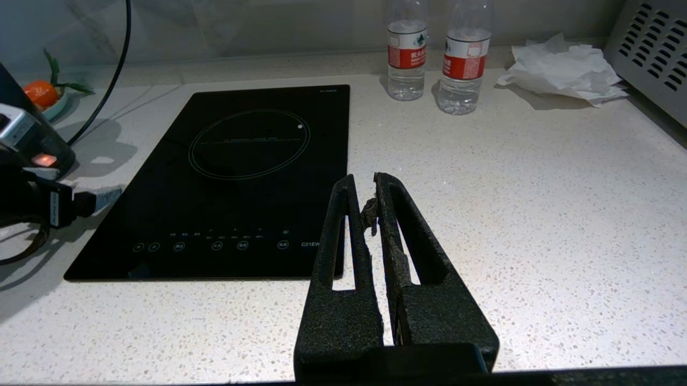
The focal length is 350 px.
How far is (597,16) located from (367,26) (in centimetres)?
42.4

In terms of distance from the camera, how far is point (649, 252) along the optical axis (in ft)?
1.174

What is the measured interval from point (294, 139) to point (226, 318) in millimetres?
294

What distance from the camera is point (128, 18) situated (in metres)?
0.596

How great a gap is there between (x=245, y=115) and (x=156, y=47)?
27.7cm

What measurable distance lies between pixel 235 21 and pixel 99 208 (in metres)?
0.425

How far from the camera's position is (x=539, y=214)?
0.405 metres

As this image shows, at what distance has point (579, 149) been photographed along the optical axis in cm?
48.6

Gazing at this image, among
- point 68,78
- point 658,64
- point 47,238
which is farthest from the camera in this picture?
point 68,78

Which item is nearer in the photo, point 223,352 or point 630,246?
point 223,352

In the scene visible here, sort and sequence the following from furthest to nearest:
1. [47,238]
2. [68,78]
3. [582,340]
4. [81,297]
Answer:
[68,78] → [47,238] → [81,297] → [582,340]

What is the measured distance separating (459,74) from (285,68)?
0.349 m

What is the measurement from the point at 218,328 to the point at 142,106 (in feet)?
1.717

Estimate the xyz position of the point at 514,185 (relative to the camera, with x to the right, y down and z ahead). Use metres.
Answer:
(0.217, -0.013, 0.442)

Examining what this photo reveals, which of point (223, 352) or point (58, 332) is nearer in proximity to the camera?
point (223, 352)

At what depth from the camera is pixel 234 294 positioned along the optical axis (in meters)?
0.352

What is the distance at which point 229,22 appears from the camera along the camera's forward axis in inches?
25.95

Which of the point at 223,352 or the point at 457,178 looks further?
the point at 457,178

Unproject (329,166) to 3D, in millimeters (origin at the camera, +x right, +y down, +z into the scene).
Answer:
(-22, -40, 485)

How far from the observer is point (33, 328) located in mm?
342

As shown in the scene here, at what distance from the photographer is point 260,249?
0.387 m

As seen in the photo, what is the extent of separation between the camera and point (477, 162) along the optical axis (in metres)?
0.479

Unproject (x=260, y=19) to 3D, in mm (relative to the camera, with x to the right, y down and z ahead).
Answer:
(-161, -335, 653)
